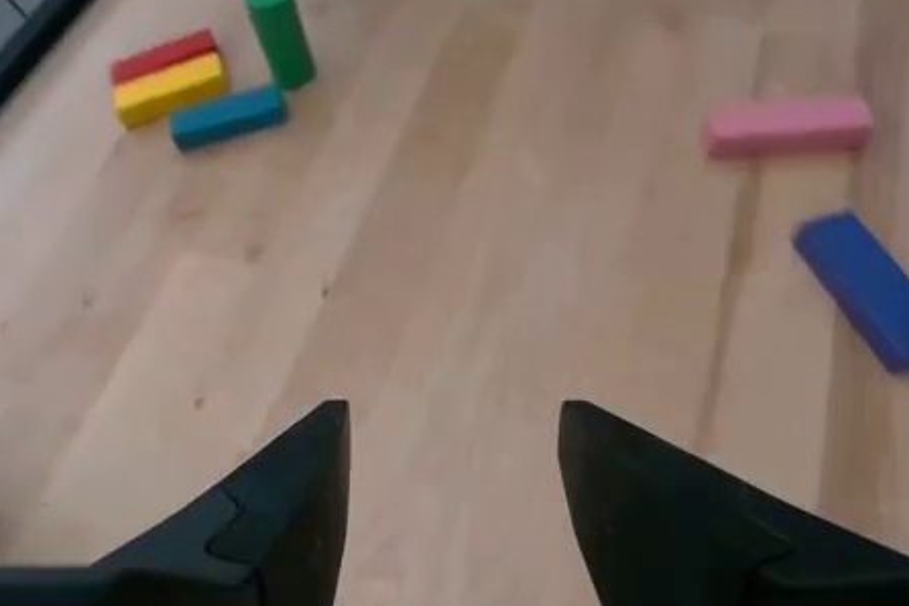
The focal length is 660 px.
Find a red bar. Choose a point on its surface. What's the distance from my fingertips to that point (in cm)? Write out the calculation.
Where the fingertips would meet: at (448, 437), depth: about 11.0 cm
Red bar: at (182, 49), depth: about 44.9 cm
Forward = object depth - fingertip depth = 44.9 - 11.0 = 33.9 cm
Right of the fingertips: about -15.1 cm
Down from the fingertips: about -20.5 cm
Straight-line distance = sqrt(forward^2 + right^2 + down^2) = sqrt(33.9^2 + (-15.1)^2 + (-20.5)^2) = 42.4 cm
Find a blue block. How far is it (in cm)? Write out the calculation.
Location: (899, 324)
Edge pixels: (845, 311), (899, 269)
Span in the image = sqrt((899 - 845)^2 + (311 - 269)^2) = 68 px
Actual span: about 3.0 cm
Depth = focal length * actual span / span in the image = 660 * 3.0 / 68 = 29.1 cm
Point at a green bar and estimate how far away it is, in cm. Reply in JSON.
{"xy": [271, 3], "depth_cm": 38.3}
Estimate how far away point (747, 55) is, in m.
0.381
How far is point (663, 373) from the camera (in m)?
0.295
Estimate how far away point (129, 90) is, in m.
0.437
